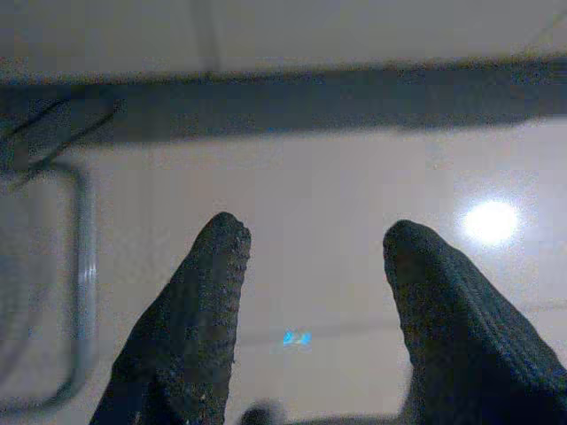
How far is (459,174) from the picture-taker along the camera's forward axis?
73.7 centimetres

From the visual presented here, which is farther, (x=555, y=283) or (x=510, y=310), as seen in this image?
(x=555, y=283)

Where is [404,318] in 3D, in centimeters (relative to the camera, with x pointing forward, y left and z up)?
(9.0, -3.1, -2.7)

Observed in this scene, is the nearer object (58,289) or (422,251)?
(422,251)

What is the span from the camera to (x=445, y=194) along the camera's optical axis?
71.7cm

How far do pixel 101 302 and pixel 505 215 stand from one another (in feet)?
2.562

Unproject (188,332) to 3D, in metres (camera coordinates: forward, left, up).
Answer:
(0.062, 0.017, -0.021)

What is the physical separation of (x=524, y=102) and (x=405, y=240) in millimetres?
933

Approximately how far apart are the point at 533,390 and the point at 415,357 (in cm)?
3.0

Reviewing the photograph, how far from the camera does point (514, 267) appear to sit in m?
0.676

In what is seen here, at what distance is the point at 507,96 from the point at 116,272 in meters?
0.917

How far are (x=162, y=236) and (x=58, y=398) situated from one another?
302 mm

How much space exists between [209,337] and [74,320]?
0.652 m

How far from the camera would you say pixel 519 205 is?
0.722 metres

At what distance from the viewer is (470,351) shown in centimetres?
6.2

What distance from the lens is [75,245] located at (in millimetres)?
637

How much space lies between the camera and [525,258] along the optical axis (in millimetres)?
684

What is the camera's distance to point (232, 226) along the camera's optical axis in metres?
0.094

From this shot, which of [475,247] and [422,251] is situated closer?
[422,251]

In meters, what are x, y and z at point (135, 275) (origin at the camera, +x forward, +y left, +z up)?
(0.628, 0.265, -0.114)

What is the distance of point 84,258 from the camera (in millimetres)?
626
